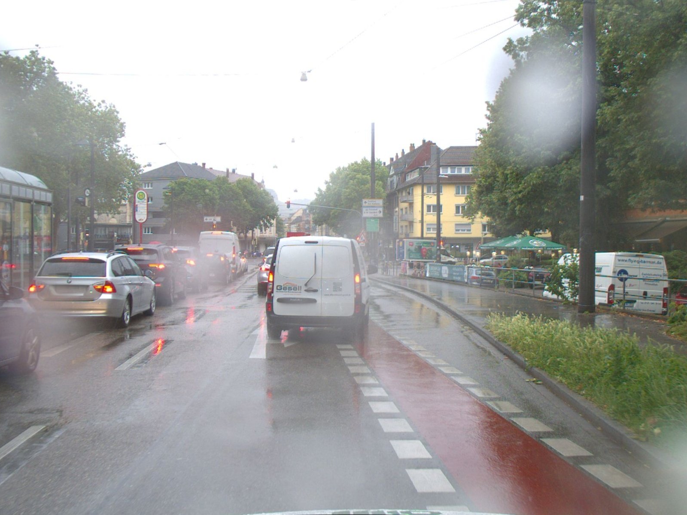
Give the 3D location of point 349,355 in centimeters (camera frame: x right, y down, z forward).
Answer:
(10, 148, 1091)

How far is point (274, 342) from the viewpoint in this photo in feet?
38.8

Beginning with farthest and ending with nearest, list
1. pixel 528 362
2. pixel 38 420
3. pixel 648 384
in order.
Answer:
pixel 38 420 → pixel 528 362 → pixel 648 384

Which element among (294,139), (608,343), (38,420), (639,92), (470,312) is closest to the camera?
(608,343)

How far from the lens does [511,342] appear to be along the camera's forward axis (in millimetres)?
10256

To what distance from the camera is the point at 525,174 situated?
3359cm

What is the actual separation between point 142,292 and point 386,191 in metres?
44.7

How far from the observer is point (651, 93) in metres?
25.5

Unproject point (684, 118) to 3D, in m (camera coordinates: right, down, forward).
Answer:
(12.02, -4.67, 24.32)

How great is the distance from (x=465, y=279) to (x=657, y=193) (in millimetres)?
9304

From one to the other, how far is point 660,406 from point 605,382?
3.40ft

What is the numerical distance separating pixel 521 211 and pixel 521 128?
6622 millimetres

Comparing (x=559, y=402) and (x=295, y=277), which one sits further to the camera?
(x=295, y=277)

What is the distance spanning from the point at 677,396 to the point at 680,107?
1985cm

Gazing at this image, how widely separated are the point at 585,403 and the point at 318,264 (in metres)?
5.54

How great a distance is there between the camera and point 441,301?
21469 millimetres

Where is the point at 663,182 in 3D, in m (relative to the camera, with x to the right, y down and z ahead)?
(11.29, -2.52, 24.35)

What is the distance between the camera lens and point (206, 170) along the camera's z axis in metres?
59.8

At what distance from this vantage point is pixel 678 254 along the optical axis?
1794 inches

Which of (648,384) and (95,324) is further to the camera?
(95,324)

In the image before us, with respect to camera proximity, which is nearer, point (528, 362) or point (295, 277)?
point (528, 362)

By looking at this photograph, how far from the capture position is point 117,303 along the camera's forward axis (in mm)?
13004

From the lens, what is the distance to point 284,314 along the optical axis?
11603 mm
